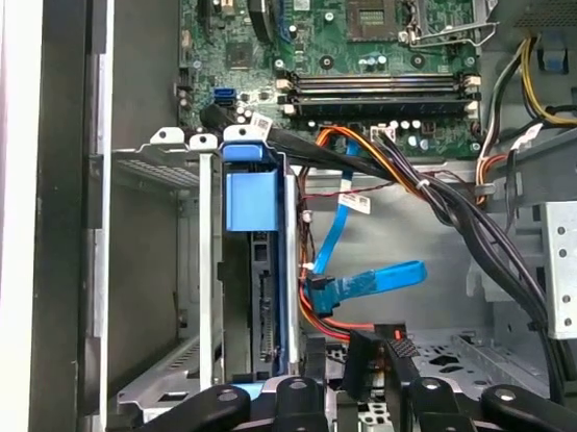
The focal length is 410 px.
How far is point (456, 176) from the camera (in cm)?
33.1
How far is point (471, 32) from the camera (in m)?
0.33
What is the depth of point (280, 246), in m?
0.20
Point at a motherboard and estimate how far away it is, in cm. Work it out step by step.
Position in the image: (310, 36)
Edge pixels: (180, 40), (477, 53)
Size in pixels = sqrt((477 - 180)^2 + (53 - 40)^2) = 297 px
Real size ≈ 24.3 cm
Distance = focal length * real size / size in pixels = 410 * 24.3 / 297 = 33.5 cm
